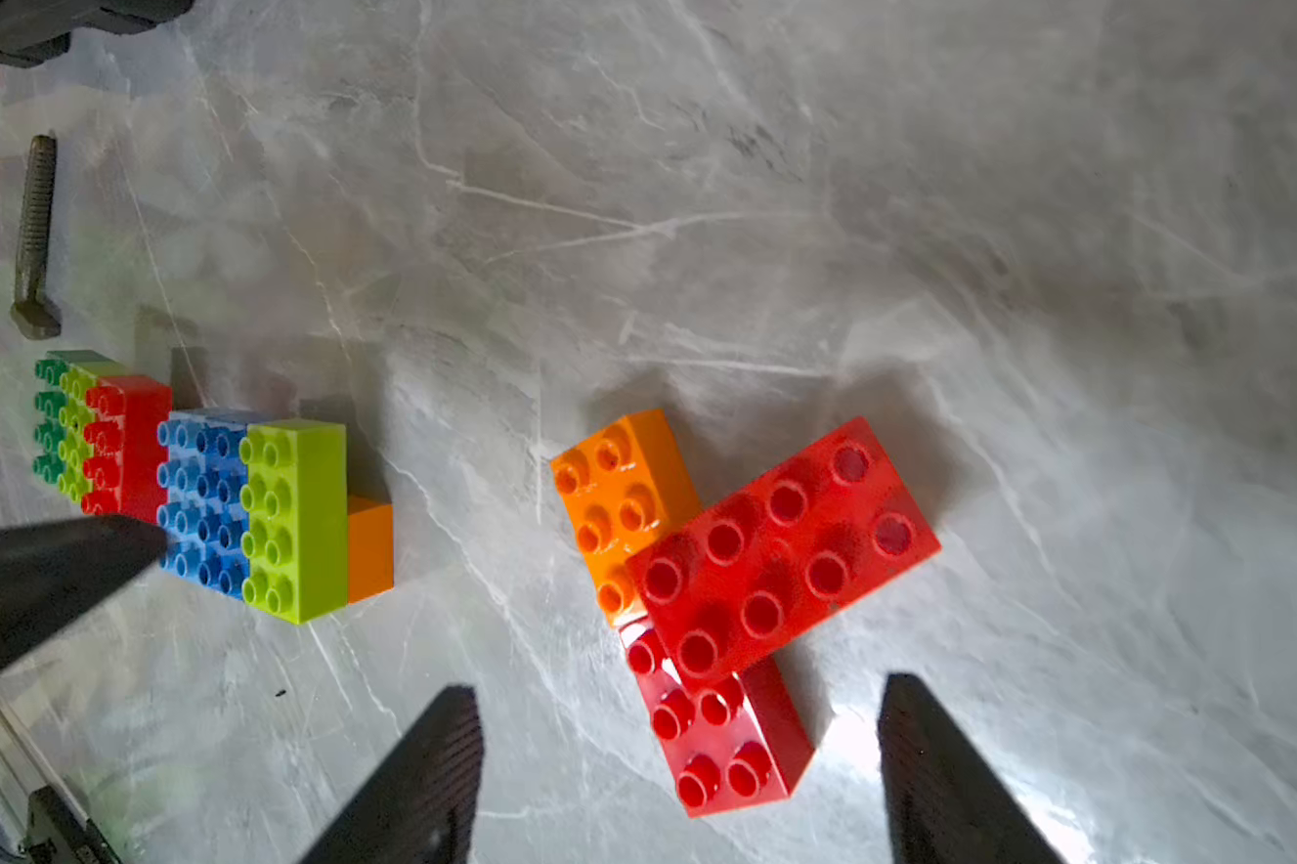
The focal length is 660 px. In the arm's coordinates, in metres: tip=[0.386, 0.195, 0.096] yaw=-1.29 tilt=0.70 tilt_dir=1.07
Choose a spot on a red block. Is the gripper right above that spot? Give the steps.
Red block: pixel (817, 532)
Where the gripper would land: (801, 595)
Error right in the picture ≈ 0.002 m
Error up in the picture ≈ 0.013 m
Picture right, in the arm's axes = (cos(yaw), sin(yaw)) = (cos(-1.29), sin(-1.29)) = (0.277, -0.961)
Picture up, in the arm's axes = (-sin(yaw), cos(yaw)) = (0.961, 0.277)
Move = error right × picture right + error up × picture up = 0.002 × (0.277, -0.961) + 0.013 × (0.961, 0.277) = (0.013, 0.002) m
New position = tip + move = (0.386, 0.195) + (0.013, 0.002) = (0.399, 0.197) m
Distance to move = √(0.013² + 0.002²) = 0.013 m
Lined up (within 0.02 m)? 0.013 < 0.02, so yes
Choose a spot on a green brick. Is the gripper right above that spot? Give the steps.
Green brick: pixel (289, 451)
Where the gripper would land: (801, 595)
Error right in the picture ≈ -0.182 m
Error up in the picture ≈ 0.017 m
Picture right, in the arm's axes = (cos(yaw), sin(yaw)) = (cos(-1.29), sin(-1.29)) = (0.277, -0.961)
Picture up, in the arm's axes = (-sin(yaw), cos(yaw)) = (0.961, 0.277)
Move = error right × picture right + error up × picture up = -0.182 × (0.277, -0.961) + 0.017 × (0.961, 0.277) = (-0.034, 0.180) m
New position = tip + move = (0.386, 0.195) + (-0.034, 0.180) = (0.352, 0.375) m
Distance to move = √((-0.034)² + 0.180²) = 0.183 m
Lined up (within 0.02 m)? 0.183 ≥ 0.02, so no
